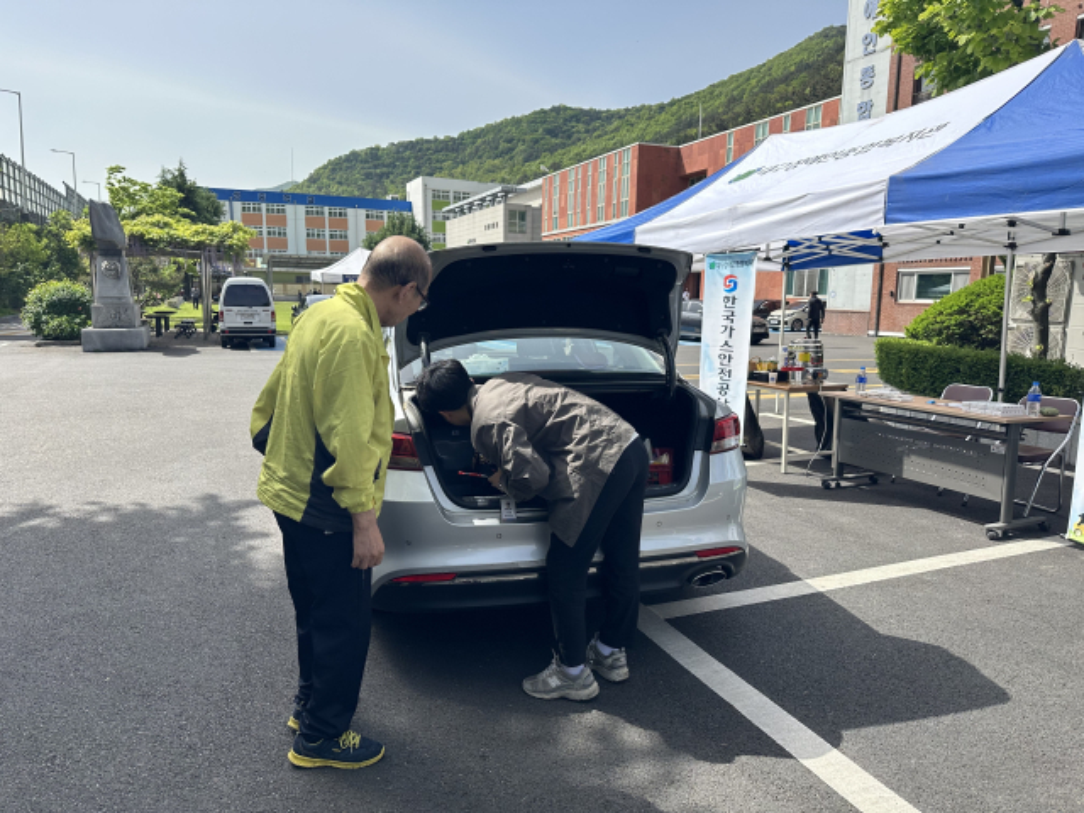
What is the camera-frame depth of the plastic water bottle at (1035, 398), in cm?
580.7
